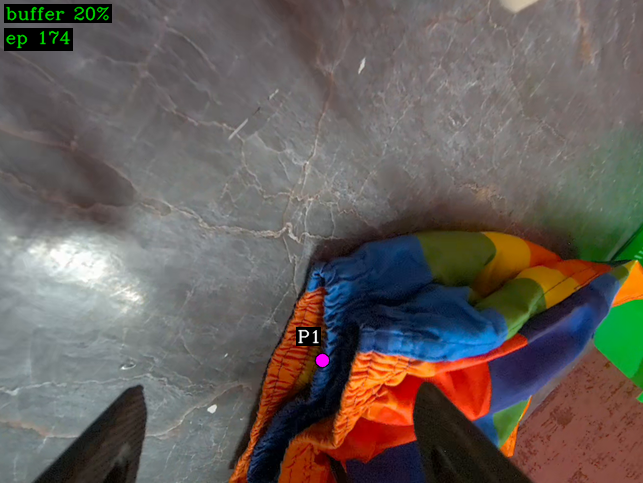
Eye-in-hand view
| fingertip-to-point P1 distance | 8.8 cm |
